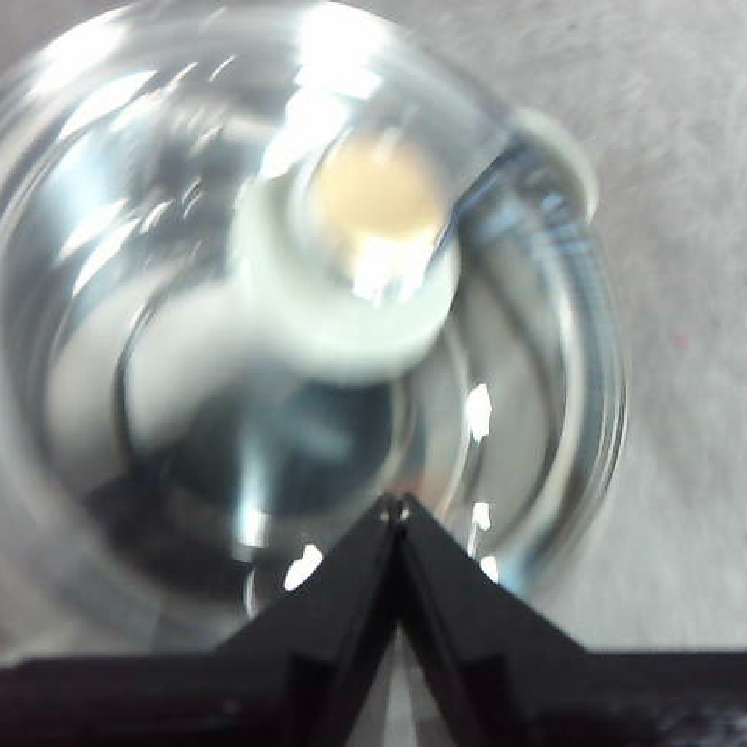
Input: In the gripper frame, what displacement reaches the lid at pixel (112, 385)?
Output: left: 114 millimetres, down: 32 millimetres, forward: 151 millimetres
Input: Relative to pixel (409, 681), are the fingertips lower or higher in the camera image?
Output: higher
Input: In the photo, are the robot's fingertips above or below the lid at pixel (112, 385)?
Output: below
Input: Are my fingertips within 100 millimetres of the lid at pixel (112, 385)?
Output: no
